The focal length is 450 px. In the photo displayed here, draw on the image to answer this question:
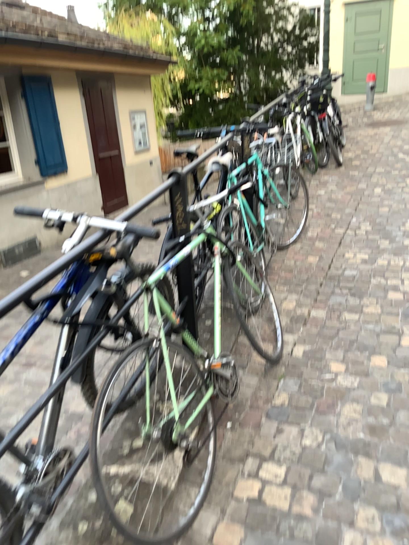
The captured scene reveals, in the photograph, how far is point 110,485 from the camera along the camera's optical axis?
1730mm

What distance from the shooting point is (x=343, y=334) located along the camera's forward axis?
2.56 m

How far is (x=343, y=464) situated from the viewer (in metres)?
1.75

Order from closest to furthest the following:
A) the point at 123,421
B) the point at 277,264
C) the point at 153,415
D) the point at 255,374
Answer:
1. the point at 153,415
2. the point at 123,421
3. the point at 255,374
4. the point at 277,264

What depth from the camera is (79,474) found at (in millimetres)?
1763

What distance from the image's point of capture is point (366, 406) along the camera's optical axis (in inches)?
79.6

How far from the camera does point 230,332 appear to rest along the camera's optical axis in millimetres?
2527

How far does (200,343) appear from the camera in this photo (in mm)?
2326

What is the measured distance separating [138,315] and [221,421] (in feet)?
2.02

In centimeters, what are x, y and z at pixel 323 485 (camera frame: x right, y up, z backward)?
(44, -79, -168)

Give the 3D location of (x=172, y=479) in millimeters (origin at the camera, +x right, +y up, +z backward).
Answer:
(-124, -789, -1716)

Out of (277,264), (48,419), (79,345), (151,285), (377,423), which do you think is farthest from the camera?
(277,264)

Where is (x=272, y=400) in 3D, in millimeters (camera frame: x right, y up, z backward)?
(317, -610, -2135)

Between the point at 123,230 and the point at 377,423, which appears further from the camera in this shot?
the point at 377,423

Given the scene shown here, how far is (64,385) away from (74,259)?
1.31 ft

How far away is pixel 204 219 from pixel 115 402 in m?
1.04

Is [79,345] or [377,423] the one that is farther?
[377,423]

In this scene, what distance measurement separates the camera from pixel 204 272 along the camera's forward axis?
237 centimetres

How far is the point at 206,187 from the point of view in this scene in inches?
102

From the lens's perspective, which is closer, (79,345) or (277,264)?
(79,345)

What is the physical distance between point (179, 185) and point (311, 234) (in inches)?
86.4

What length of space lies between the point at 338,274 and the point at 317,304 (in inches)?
18.2

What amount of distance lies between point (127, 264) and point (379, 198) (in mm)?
3785
